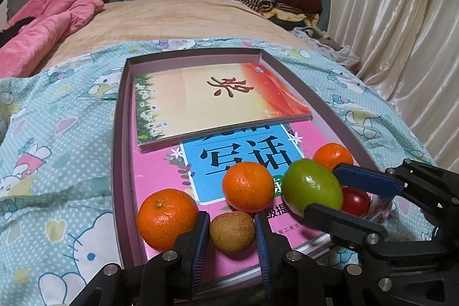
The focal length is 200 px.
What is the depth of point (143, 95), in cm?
20.7
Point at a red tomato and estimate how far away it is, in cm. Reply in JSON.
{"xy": [357, 201], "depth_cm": 14.2}
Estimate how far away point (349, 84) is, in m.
0.352
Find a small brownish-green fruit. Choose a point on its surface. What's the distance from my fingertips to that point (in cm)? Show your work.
Where the fingertips would meet: at (233, 218), depth ≈ 13.1 cm
Small brownish-green fruit: at (231, 230), depth ≈ 10.6 cm
Forward = object depth - fingertip depth = 10.6 - 13.1 = -2.5 cm
Right of the fingertips ≈ -0.1 cm
Down from the fingertips ≈ 0.0 cm
Distance = √(forward² + right² + down²) = √((-2.5)² + (-0.1)² + 0.0²) = 2.5 cm
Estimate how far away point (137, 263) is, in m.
0.105
